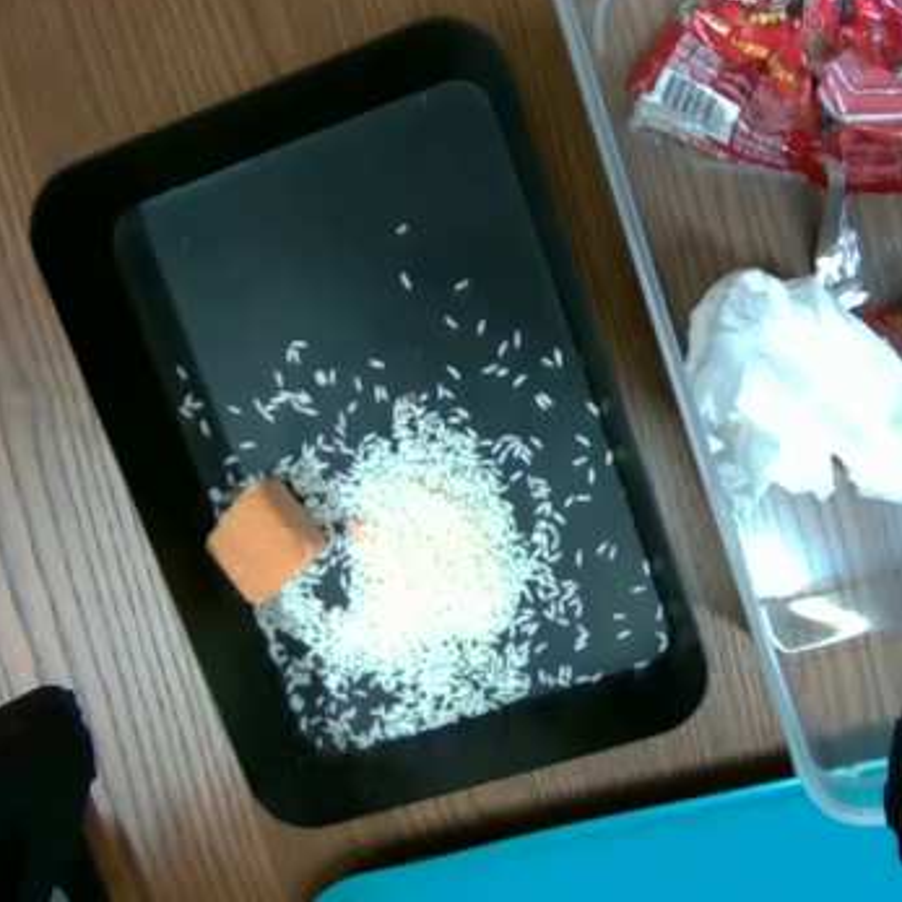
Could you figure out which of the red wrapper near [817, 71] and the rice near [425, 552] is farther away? the rice
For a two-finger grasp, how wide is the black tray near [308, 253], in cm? roughly 19.0cm
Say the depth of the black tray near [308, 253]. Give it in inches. roughly 13.3in
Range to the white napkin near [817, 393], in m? roughly 0.274m
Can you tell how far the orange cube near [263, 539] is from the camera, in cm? roughly 33.3cm
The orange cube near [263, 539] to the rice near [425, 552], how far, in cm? roughly 6.5cm
